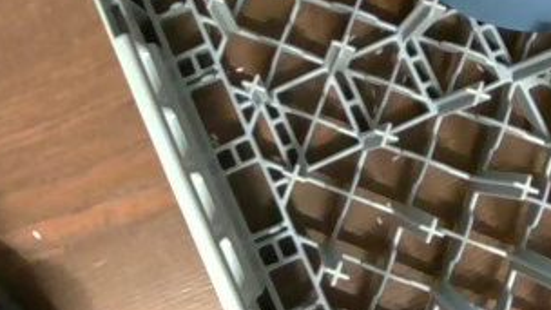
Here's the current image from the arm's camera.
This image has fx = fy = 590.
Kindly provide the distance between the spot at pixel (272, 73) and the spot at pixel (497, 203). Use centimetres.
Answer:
About 16.9 cm apart.
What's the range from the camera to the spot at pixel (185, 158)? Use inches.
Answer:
Somewhere near 12.6 in.
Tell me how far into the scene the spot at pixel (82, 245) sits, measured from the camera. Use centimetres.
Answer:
Estimated at 41.1 cm.
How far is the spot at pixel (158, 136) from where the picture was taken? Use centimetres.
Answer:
30.9 cm from the camera.
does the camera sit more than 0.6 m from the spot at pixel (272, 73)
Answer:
no
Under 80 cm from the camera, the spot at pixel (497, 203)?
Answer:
yes
